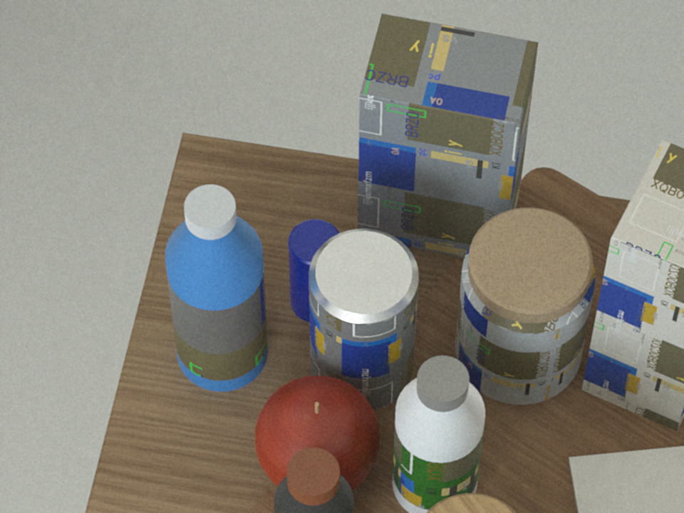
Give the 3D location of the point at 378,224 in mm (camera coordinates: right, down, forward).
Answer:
(24, -21, 1546)

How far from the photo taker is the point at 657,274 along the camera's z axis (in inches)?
53.33

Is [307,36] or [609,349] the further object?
[307,36]

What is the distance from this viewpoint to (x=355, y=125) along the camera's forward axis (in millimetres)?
2679

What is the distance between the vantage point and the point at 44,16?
2756 mm

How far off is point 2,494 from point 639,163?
798mm

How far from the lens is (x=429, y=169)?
58.11 inches

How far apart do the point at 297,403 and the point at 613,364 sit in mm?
200

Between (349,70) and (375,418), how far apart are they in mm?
1314

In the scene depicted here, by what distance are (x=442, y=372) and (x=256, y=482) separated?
0.179m

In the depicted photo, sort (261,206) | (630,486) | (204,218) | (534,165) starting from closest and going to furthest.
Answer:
(204,218) → (630,486) → (261,206) → (534,165)

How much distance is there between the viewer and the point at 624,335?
56.22 inches

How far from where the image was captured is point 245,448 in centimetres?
148.9

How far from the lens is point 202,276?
1396mm

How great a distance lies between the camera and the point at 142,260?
2587 mm

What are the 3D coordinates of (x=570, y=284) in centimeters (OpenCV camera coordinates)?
(13.7, 1.7, 141.0)

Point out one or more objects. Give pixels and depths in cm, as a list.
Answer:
- can (364, 313): 139.7 cm
- box (442, 131): 143.7 cm

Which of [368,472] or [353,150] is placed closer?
[368,472]
